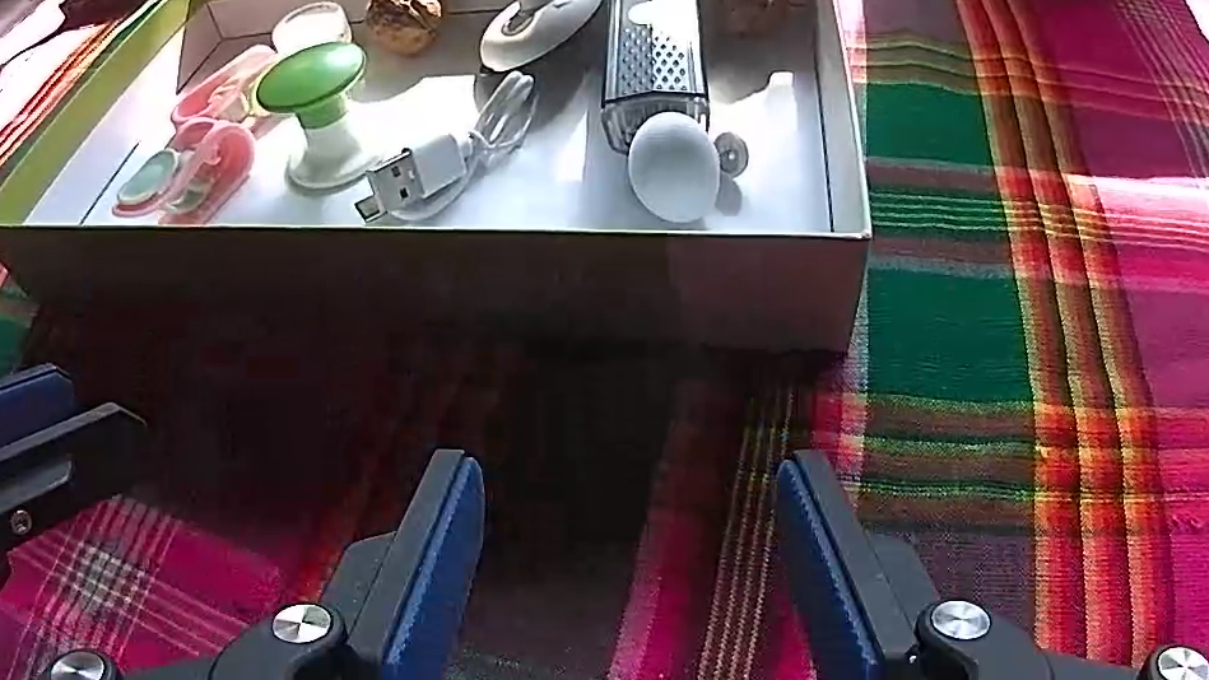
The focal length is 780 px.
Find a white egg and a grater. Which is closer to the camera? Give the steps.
White egg: pixel (675, 171), depth ≈ 18.0 cm
Grater: pixel (656, 47), depth ≈ 20.4 cm
Depths: 18.0 < 20.4
Closer: white egg
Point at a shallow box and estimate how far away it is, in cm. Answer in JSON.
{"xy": [424, 270], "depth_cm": 15.7}
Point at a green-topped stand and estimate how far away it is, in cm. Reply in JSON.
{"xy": [312, 92], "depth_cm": 19.7}
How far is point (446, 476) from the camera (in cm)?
10.9
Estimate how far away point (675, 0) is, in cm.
22.1
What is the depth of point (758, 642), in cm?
12.6
